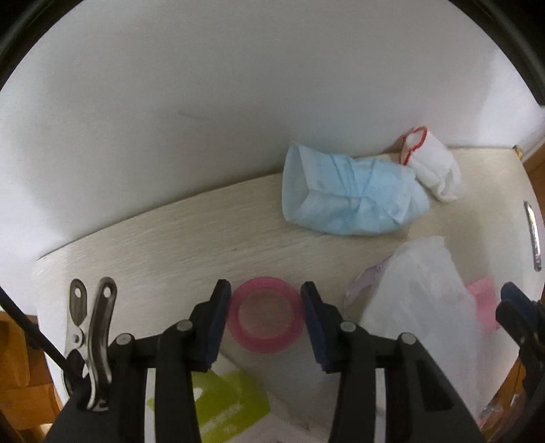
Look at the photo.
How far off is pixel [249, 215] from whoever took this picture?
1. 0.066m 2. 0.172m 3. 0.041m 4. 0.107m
2
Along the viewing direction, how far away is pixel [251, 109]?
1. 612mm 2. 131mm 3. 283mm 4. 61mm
2
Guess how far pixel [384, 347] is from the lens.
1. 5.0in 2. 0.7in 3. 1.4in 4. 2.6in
4
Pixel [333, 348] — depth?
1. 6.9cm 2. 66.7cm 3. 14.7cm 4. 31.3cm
1
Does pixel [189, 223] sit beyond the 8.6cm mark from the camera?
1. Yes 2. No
1
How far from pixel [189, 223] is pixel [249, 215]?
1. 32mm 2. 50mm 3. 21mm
2
